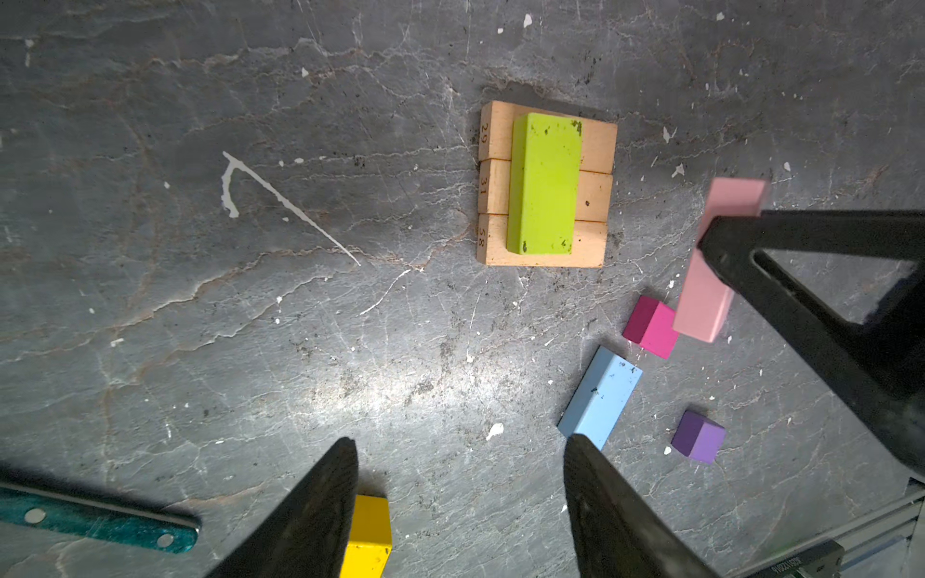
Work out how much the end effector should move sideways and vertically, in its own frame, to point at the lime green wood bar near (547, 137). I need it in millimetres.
right: 41 / up: 73
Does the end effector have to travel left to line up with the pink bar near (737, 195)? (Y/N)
N
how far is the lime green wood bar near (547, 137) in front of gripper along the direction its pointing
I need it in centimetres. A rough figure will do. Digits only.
10
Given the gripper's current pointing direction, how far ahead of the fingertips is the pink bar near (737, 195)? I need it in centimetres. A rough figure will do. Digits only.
6
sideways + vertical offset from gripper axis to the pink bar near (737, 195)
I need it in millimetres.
right: 103 / up: 58
